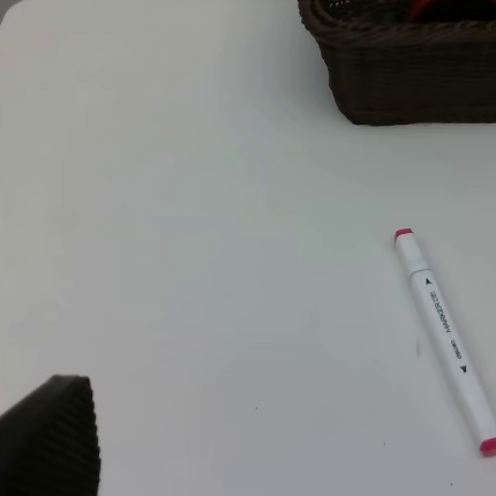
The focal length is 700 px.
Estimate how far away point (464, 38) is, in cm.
46.0
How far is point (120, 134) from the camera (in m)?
0.546
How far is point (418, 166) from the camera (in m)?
0.521
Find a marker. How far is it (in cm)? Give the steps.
Position in the image: (446, 338)
Edge pixels: (399, 231), (495, 455)
Apparent size = √((495 - 399)² + (455 - 231)²) = 244 px
Real size ≈ 15.4 cm
Distance = focal length · real size / apparent size = 700 · 15.4 / 244 = 44.2 cm
